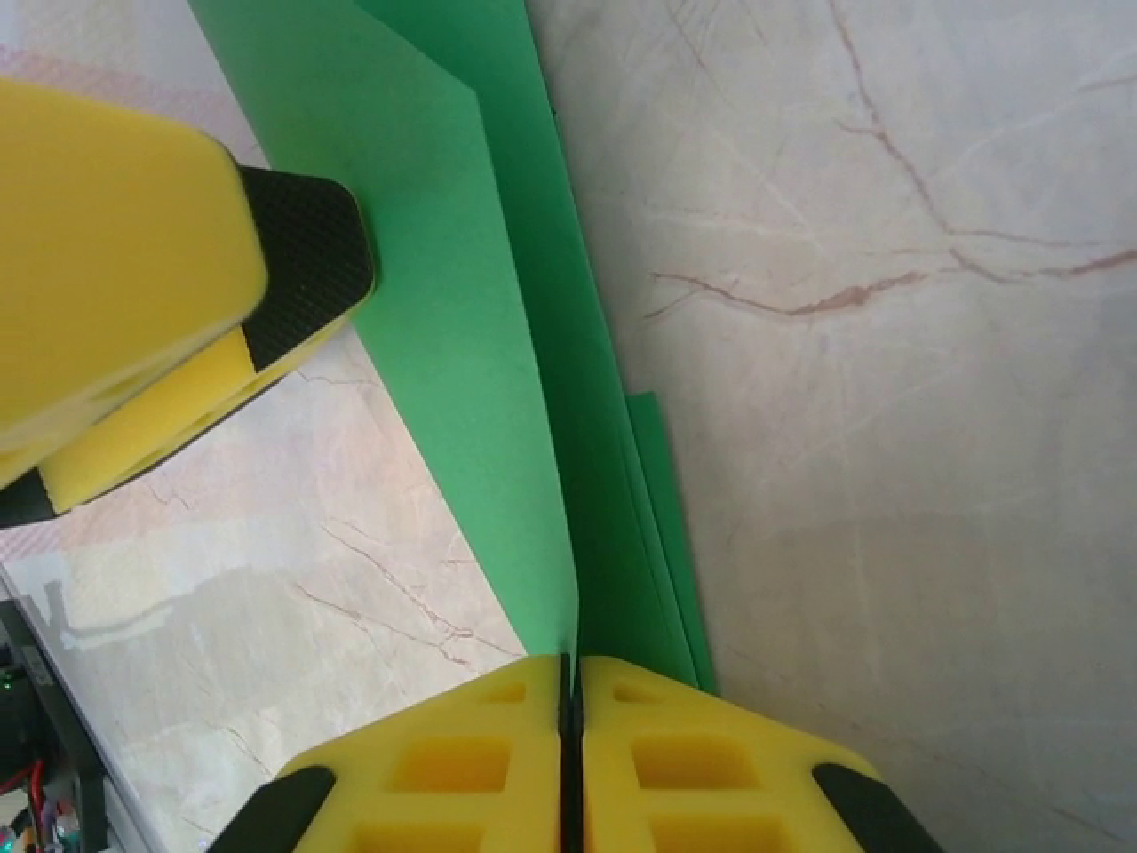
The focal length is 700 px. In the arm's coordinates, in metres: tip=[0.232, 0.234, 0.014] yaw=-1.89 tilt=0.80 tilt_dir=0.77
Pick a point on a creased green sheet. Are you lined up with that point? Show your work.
Creased green sheet: pixel (341, 102)
Where the gripper would land if lowered straight down: (604, 674)
Gap right in the image ≈ -0.034 m
Gap up in the image ≈ 0.080 m
Image right, in the arm's axes = (cos(yaw), sin(yaw)) = (cos(-1.89), sin(-1.89)) = (-0.314, -0.949)
Image up, in the arm's axes = (-sin(yaw), cos(yaw)) = (0.949, -0.314)
Move = gap right × image right + gap up × image up = -0.034 × (-0.314, -0.949) + 0.080 × (0.949, -0.314) = (0.087, 0.007) m
Goal = tip + move = (0.232, 0.234) + (0.087, 0.007) = (0.319, 0.241) m
Length of the move = √(0.087² + 0.007²) = 0.087 m
Lined up (within 0.02 m)? 0.087 ≥ 0.02, so no
